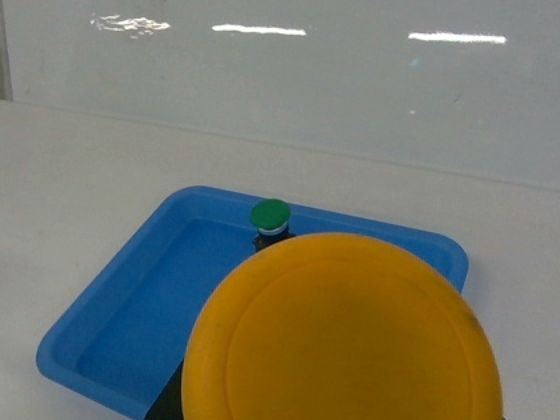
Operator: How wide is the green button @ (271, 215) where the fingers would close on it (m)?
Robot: 0.035
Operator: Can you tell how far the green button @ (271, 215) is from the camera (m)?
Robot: 0.481
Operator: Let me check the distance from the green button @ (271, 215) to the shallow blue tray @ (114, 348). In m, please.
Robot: 0.193
